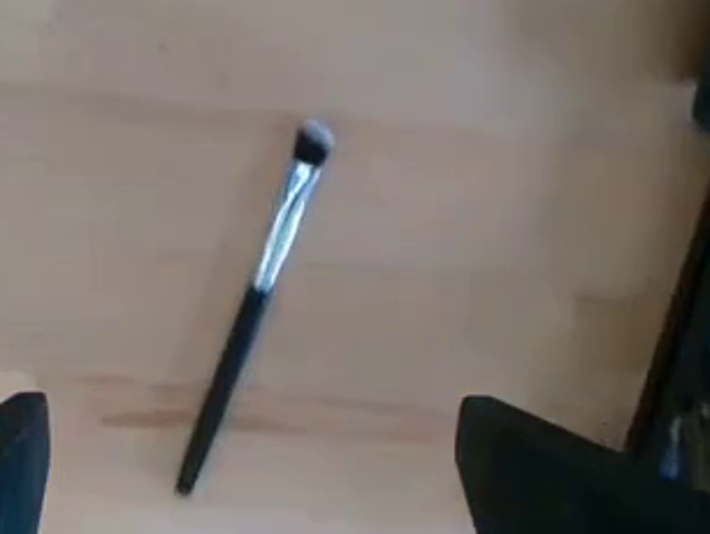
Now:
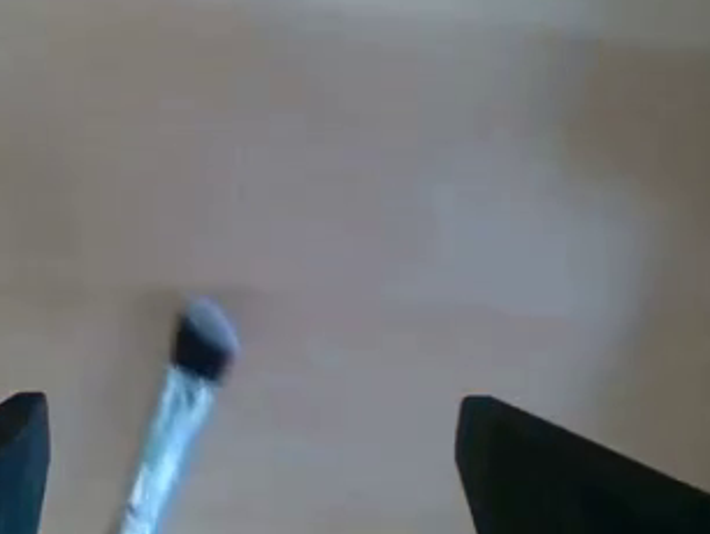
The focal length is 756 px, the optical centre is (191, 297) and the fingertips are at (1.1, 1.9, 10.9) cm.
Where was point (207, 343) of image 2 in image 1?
[315, 144]
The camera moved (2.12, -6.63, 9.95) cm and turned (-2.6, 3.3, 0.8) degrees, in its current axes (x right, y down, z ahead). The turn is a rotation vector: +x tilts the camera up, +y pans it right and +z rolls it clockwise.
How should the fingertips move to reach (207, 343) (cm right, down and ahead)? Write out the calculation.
In image 1: (315, 144)
Lens distortion: small
Without the rotation = (315, 144) rotated by (2.6, -3.3, -0.8) degrees = (269, 108)
Shift in y = 108 - 343 = -235 px
Pixels from centre = 108 - 297 = -189 px
Depth = (focal length * move down - pixels from centre * move ahead) / shift = (756 * (-6.63) - (-189) * 9.95) / (-235) = (-5012.28 - (-1880.55)) / (-235) = -3131.73 / (-235) = 13.3 cm
Right of the camera = (x - centre x) * depth / focal length = (207 - 191) * 13.3 / 756 = 0.3 cm
Down from the camera = (y - centre y) * depth / focal length = (343 - 297) * 13.3 / 756 = 0.8 cm
Offset = (right, down, depth) - fingertips = (0.3, 0.8, 13.3) - (1.1, 1.9, 10.9) = (-0.8, -1.1, 2.4) cm
Would closing now pinch that exact spot? no
